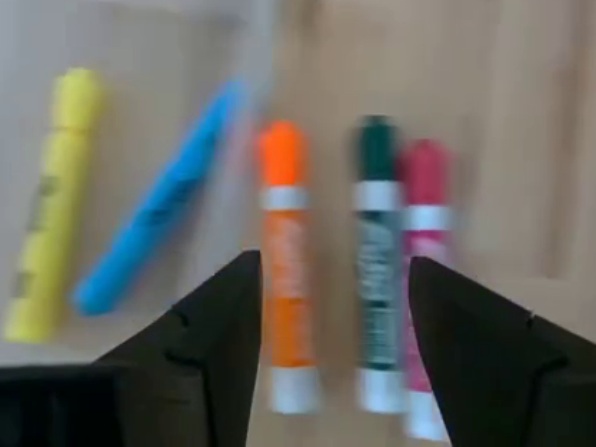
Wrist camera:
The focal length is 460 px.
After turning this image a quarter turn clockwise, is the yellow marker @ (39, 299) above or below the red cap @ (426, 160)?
Above
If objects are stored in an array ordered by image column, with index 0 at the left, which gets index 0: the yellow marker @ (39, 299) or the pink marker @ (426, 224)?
The yellow marker
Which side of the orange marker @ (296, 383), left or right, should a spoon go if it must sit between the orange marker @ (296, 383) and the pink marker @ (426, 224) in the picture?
Right
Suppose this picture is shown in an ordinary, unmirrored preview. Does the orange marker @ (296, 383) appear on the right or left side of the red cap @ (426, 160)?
Left
